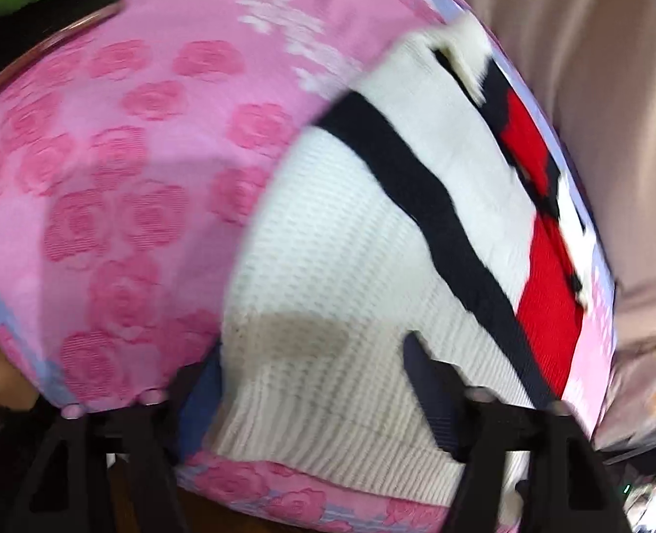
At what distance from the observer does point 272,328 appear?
127 millimetres

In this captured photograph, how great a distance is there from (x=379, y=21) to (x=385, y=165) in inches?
7.42

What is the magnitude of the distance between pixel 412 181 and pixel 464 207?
0.06 meters

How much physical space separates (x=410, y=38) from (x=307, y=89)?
0.15 meters

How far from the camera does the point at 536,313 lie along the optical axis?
0.28 metres

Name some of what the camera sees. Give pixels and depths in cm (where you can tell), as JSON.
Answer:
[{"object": "sweater", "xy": [367, 252], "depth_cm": 16.0}, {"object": "beige curtain", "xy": [611, 61]}, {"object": "pink rose-print bed cover", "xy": [122, 183], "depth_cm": 10.2}]

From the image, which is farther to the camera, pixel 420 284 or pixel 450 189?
pixel 450 189

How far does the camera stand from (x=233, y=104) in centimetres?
13.8

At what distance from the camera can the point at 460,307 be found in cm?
20.3

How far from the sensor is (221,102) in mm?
134

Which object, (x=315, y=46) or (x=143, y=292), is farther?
(x=315, y=46)

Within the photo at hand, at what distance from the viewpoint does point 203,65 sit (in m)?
0.13

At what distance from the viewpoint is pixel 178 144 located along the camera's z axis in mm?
118

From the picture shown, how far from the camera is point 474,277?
0.706ft

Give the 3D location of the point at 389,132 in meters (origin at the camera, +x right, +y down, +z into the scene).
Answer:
(0.041, -0.088, 0.182)

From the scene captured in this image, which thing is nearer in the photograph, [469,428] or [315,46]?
[469,428]

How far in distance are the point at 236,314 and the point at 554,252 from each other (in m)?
0.43

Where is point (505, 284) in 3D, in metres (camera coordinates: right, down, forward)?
(0.164, 0.018, 0.244)
